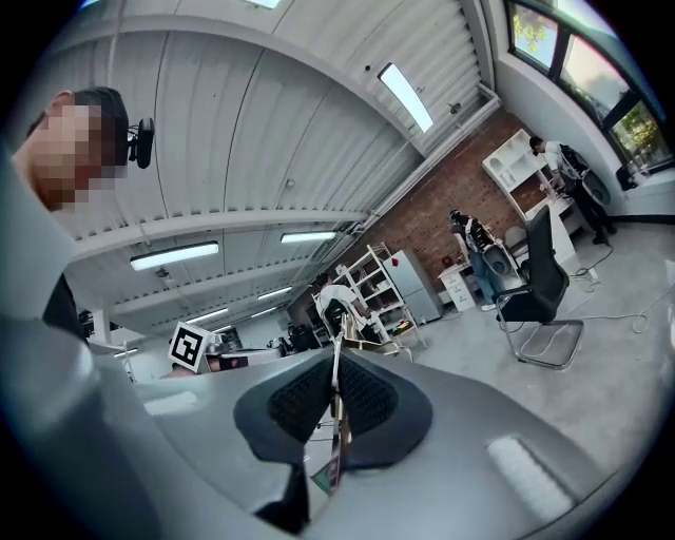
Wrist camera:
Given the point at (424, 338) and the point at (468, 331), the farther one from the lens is the point at (424, 338).
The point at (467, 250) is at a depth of 1.85 meters.
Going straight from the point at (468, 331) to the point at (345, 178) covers 2.90 meters.
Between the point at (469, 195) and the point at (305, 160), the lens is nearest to the point at (305, 160).
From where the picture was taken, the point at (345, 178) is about 2.41 meters away.
